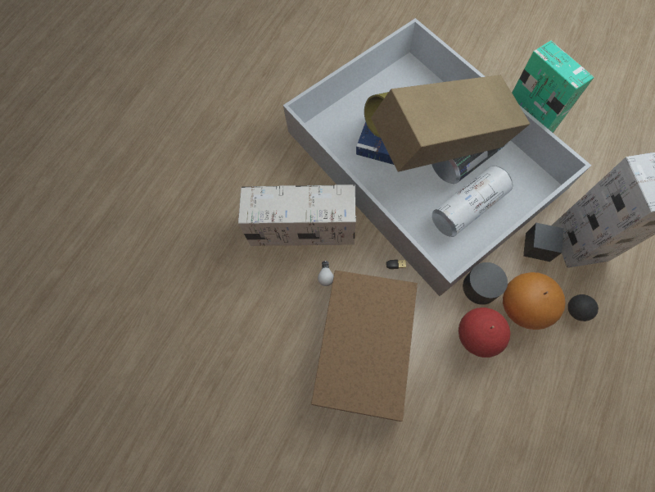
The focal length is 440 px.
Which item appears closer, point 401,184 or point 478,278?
point 478,278

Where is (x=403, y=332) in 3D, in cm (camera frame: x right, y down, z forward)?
(10.8, 12.3, 63.0)

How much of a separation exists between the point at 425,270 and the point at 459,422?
22.2 cm

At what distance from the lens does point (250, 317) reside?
692mm

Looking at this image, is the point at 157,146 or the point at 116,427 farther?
the point at 157,146

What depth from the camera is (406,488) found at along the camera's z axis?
600 mm

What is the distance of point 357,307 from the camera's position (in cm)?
64.5

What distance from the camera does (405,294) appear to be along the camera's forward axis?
649 mm

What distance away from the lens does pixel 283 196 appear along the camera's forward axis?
0.66 m

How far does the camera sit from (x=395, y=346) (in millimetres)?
623

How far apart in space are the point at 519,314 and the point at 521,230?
0.549 ft

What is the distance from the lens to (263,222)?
0.65m

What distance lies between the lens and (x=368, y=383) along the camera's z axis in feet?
1.99

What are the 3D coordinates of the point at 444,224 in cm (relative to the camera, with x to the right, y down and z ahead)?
(18.5, -3.4, 69.5)

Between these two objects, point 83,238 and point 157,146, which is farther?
point 157,146

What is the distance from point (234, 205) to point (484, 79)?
45.1 cm

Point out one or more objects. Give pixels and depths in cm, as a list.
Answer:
- box (447, 120): 61.6 cm
- cube (544, 242): 67.5 cm
- cylinder (485, 283): 65.5 cm
- plug (395, 264): 70.5 cm

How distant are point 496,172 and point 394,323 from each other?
29.6 centimetres
